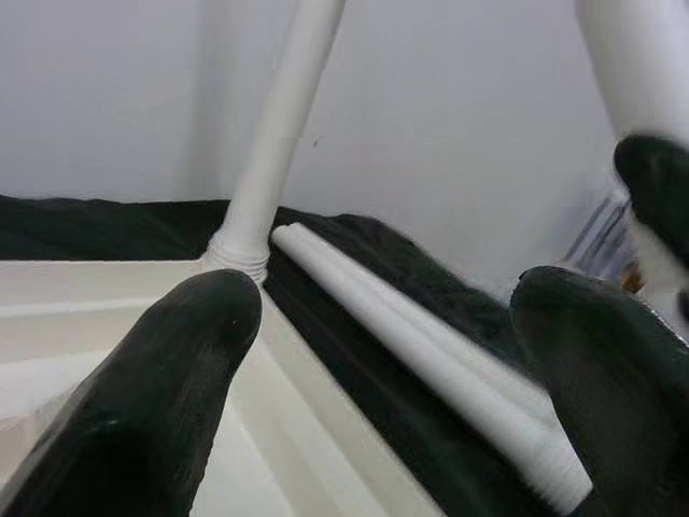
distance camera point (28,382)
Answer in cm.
26.3 centimeters
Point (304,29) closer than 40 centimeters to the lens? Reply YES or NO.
YES
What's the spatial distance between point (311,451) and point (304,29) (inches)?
11.9 inches
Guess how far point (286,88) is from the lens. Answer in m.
0.331 meters
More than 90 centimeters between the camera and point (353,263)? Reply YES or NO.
NO
